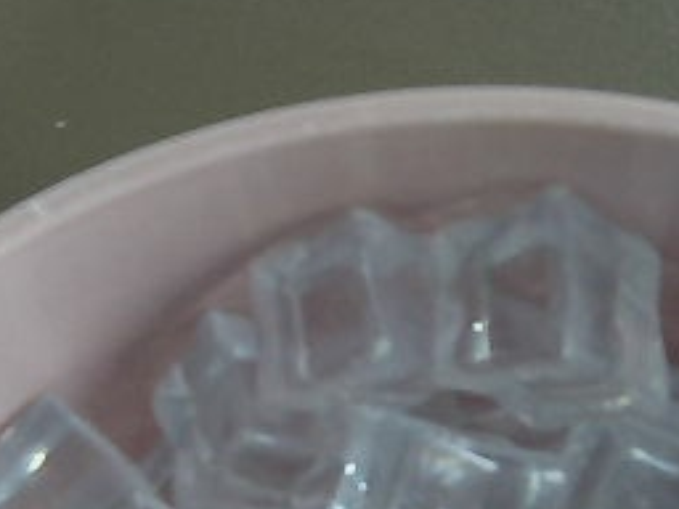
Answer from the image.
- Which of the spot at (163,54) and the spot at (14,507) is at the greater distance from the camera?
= spot at (163,54)
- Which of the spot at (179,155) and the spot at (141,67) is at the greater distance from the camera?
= spot at (141,67)
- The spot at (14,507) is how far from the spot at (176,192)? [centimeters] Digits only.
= 5.8
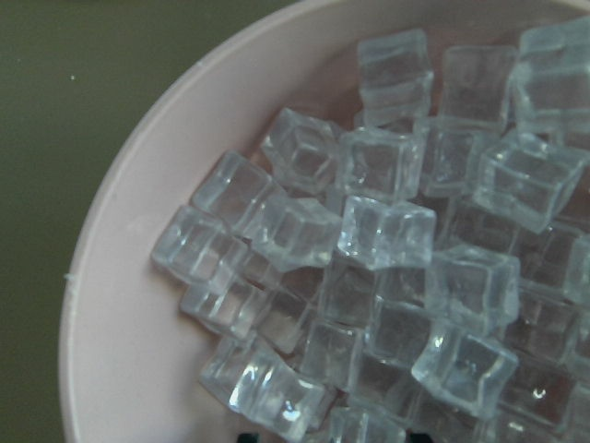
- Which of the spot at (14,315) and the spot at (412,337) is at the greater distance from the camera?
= spot at (14,315)
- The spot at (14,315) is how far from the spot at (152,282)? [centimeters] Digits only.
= 12.2
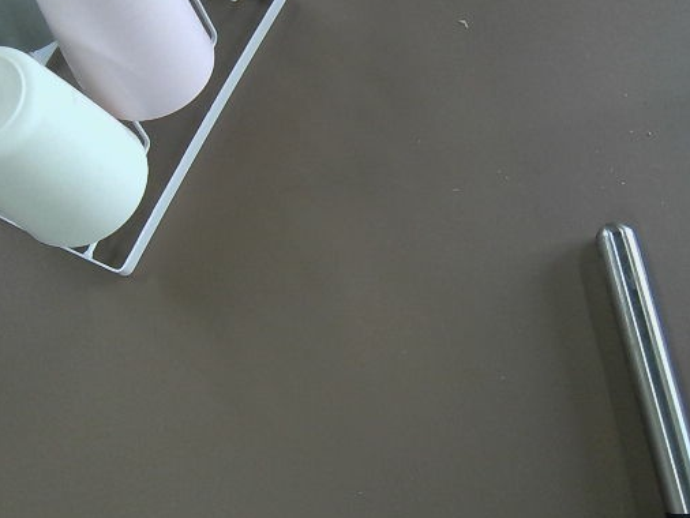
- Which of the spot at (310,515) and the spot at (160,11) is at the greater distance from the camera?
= spot at (310,515)
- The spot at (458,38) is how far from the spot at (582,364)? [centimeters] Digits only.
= 23.6
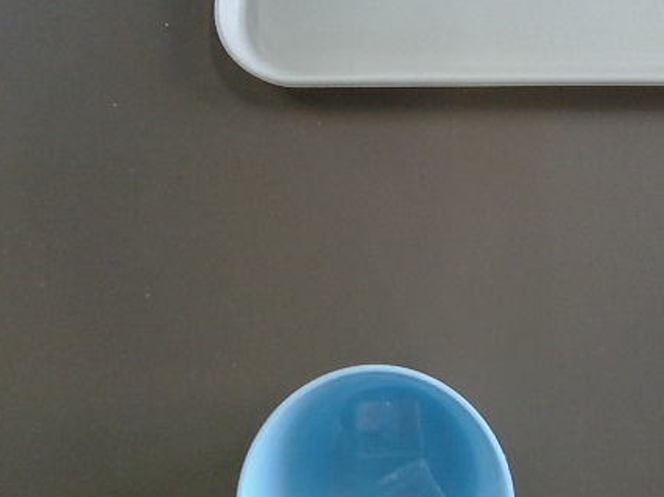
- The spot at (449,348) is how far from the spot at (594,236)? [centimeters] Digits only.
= 7.3
